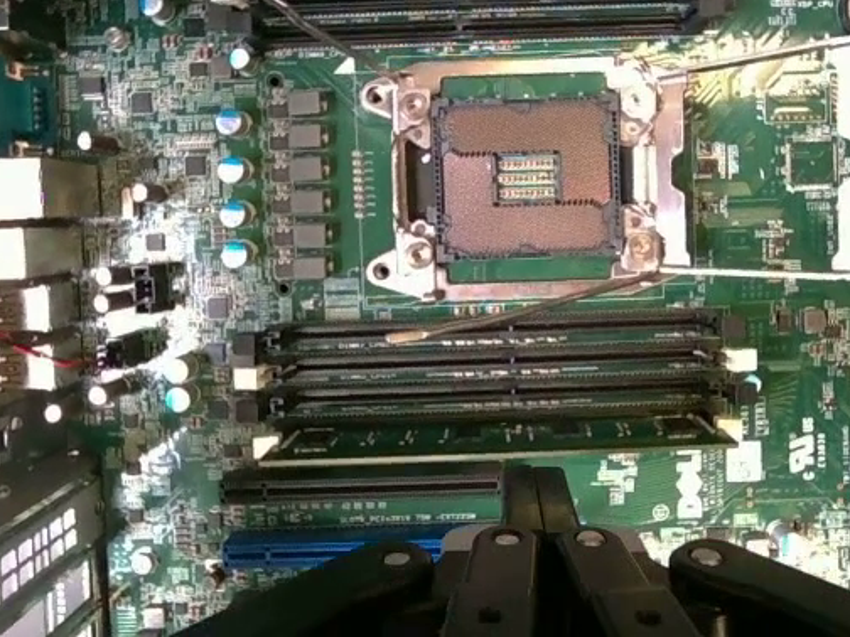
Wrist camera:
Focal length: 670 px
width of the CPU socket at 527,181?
About 2.3 inches
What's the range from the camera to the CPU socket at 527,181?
About 8.4 inches
